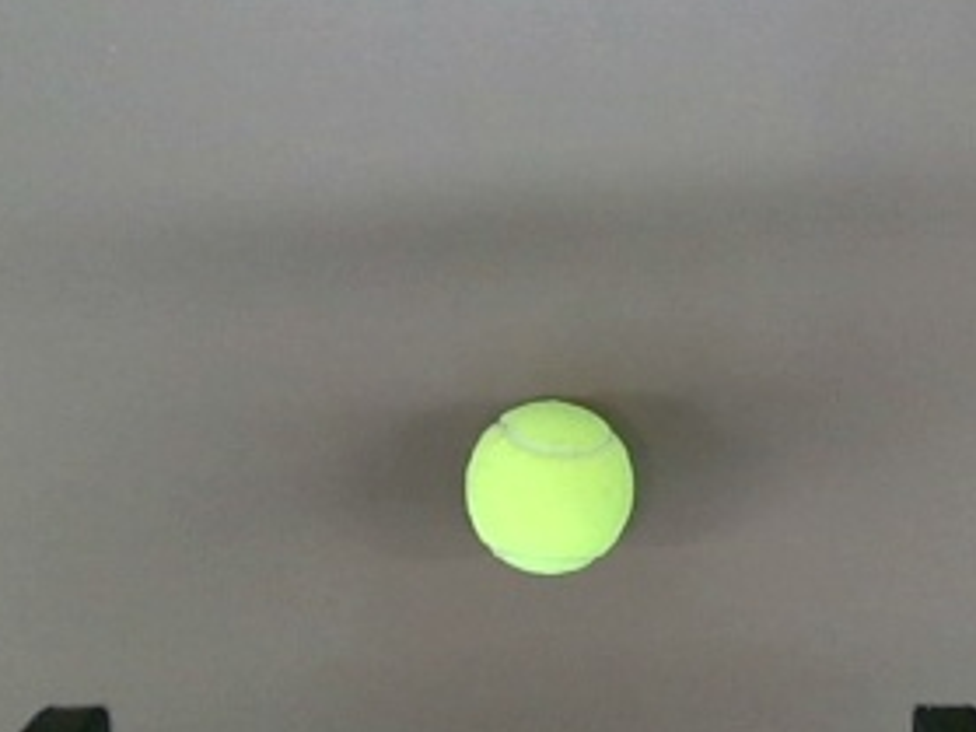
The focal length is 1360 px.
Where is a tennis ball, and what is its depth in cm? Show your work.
Pixel: (547, 471)
Endpoints: (549, 401), (549, 572)
Size in pixels = 572 - 401 = 171 px
Real size ~ 6.1 cm
Distance = focal length * real size / size in pixels = 1360 * 6.1 / 171 = 48.5 cm
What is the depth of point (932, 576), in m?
0.55
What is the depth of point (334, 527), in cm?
54.6
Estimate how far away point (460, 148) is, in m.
0.52
